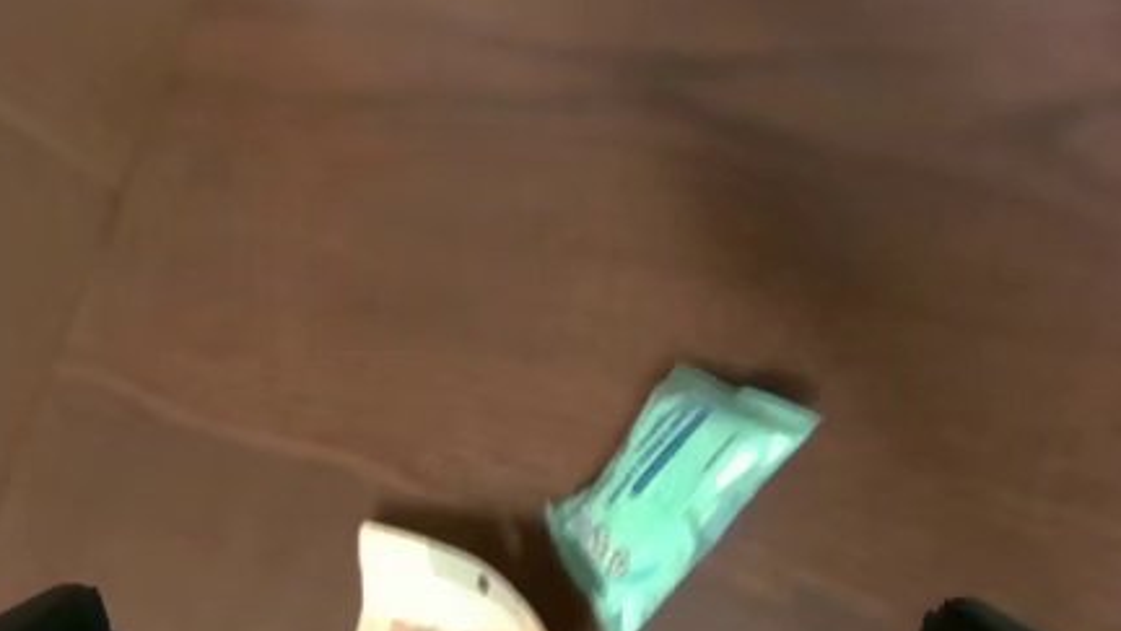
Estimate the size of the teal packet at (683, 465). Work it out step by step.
Actual size ≈ 11.9 cm
Edges: (579, 584), (751, 389)
Size in pixels = √((751 - 579)² + (584 - 389)²) = 260 px
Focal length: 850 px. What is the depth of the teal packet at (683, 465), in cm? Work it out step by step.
Distance = focal length × actual size / size in pixels = 850 × 11.9 / 260 = 38.9 cm
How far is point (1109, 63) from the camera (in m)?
0.424
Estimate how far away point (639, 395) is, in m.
0.434
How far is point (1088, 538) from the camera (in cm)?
36.6
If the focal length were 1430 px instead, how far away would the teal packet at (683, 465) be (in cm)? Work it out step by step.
Distance = focal length × actual size / size in pixels = 1430 × 11.9 / 260 = 65.5 cm
